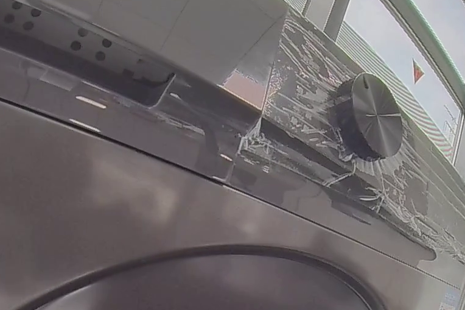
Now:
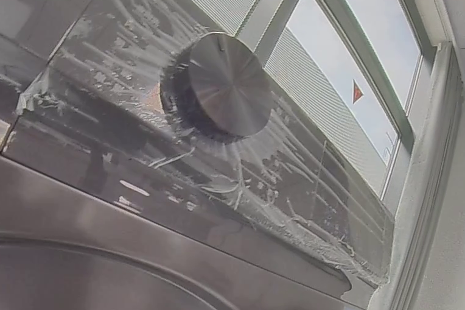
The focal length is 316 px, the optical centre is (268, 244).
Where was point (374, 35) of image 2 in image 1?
[427, 12]
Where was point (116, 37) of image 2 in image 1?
[297, 85]
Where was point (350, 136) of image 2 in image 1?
[414, 117]
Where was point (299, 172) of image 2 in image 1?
[417, 176]
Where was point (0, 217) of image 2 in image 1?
[223, 234]
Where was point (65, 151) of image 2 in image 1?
[269, 180]
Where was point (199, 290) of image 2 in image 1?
[350, 279]
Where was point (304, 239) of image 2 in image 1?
[421, 232]
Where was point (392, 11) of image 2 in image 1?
out of view
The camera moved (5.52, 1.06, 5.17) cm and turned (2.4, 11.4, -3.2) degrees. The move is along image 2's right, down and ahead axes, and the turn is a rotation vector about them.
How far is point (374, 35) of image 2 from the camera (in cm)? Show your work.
Same point in image 1: (427, 12)
Lens distortion: too large to triangulate
Estimated depth ≈ 155.8 cm
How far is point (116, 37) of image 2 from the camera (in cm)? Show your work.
Same point in image 1: (297, 85)
Lens distortion: too large to triangulate
Estimated depth ≈ 11.7 cm
